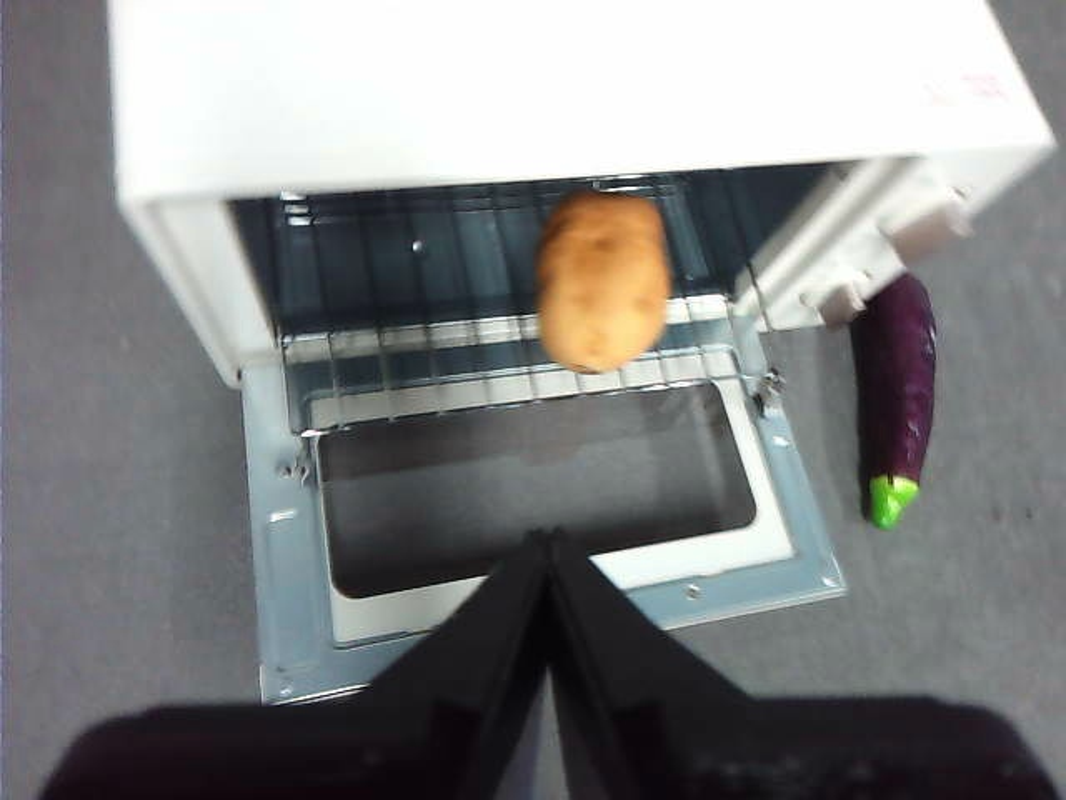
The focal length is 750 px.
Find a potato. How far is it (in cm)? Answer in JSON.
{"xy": [602, 265], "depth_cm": 33.0}
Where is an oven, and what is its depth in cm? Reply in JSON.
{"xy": [342, 174], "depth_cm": 24.3}
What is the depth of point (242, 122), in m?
0.243
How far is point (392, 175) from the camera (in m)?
0.247
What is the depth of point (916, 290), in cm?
48.3
